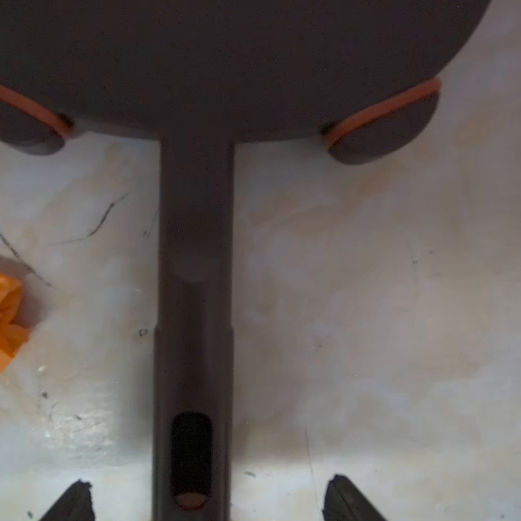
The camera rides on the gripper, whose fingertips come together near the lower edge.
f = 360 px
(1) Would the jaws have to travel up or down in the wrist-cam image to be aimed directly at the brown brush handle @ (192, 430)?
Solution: up
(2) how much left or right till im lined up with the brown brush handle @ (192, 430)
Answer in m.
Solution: left 0.003
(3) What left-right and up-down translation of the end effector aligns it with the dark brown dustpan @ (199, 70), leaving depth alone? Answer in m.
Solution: left 0.000, up 0.094
